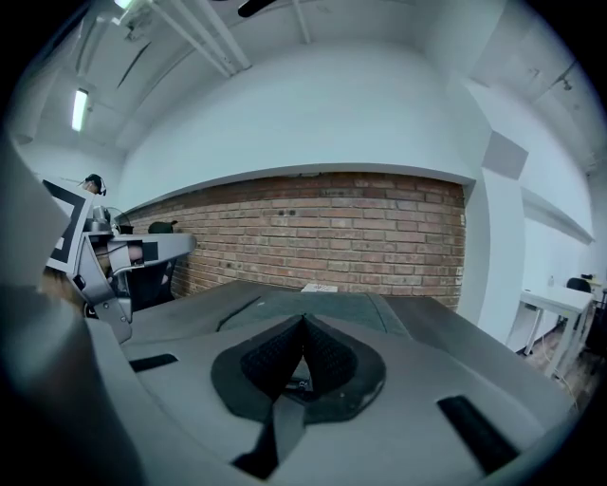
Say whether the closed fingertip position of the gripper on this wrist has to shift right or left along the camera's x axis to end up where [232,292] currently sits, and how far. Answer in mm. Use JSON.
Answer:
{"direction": "left", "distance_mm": 356}

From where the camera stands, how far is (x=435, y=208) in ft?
2.057

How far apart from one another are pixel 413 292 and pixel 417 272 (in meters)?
0.113

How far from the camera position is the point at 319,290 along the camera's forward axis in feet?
2.293

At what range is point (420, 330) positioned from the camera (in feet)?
1.157

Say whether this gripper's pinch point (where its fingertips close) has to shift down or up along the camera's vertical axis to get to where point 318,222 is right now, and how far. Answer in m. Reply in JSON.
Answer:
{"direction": "up", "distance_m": 0.177}

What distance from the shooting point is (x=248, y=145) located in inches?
29.67

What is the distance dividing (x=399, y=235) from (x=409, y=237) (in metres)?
0.056

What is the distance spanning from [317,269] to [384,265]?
1.203ft

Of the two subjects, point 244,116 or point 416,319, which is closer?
point 416,319

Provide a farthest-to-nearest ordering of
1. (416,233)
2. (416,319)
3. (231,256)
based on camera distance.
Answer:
(231,256)
(416,233)
(416,319)

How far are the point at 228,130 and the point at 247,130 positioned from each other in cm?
19.7

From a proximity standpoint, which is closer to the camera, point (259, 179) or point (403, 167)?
point (403, 167)

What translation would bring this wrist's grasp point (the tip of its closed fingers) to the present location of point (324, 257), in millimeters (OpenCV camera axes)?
(119, 18, 672)

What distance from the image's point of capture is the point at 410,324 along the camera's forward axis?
15.89 inches

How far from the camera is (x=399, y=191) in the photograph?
67.9cm

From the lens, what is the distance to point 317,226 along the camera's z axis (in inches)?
31.06

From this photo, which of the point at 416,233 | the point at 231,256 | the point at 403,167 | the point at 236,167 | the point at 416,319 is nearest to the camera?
the point at 416,319

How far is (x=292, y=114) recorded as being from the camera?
2.264ft

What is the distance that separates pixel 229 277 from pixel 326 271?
0.670 metres

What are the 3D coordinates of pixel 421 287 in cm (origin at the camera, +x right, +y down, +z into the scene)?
(64.7, 23.4, 64.6)

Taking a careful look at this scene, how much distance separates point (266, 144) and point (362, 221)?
2.321ft

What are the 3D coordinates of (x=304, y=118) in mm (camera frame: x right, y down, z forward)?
(2, -735, 671)

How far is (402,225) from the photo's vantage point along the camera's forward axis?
678 millimetres

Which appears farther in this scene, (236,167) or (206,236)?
(206,236)

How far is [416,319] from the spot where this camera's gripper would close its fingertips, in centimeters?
58.8

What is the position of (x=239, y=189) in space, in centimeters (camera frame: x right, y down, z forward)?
(-45.6, -38.9, 91.7)
